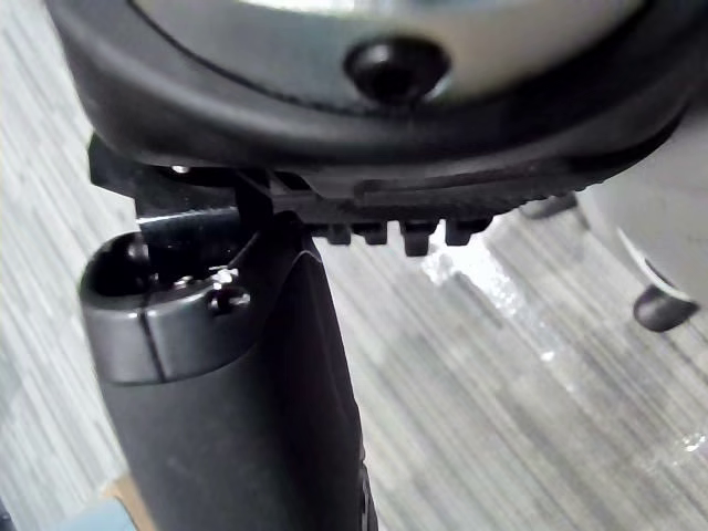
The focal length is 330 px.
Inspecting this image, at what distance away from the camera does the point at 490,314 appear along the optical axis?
63.6 cm

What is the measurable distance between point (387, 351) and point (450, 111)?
0.67 metres

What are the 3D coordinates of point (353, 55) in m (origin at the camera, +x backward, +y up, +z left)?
(-0.047, 0.030, 0.001)

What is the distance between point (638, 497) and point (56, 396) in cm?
139.8

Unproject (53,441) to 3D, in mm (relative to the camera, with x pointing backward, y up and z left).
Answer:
(-948, -493, 882)

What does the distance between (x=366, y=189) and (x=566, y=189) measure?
0.04 m

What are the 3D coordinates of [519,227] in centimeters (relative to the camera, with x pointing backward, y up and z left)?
(-62.5, 8.0, -29.5)

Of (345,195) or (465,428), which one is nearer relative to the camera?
(345,195)

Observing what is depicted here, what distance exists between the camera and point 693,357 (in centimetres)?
53.7

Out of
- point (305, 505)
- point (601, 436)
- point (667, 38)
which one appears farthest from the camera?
point (601, 436)

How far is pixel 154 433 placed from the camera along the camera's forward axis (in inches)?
1.87

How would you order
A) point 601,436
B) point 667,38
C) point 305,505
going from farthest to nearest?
point 601,436
point 305,505
point 667,38

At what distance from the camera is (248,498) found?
50mm

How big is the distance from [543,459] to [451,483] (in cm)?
17.4

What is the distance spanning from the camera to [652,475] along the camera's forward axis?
0.55m

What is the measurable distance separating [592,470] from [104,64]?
0.78m

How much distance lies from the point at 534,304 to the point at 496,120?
641 millimetres

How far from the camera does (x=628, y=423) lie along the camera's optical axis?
22.20 inches

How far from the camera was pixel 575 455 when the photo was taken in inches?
23.06

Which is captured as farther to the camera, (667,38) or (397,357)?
(397,357)

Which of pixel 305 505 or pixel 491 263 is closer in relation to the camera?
pixel 305 505

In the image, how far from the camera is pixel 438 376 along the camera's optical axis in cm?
66.0

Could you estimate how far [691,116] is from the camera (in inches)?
4.14
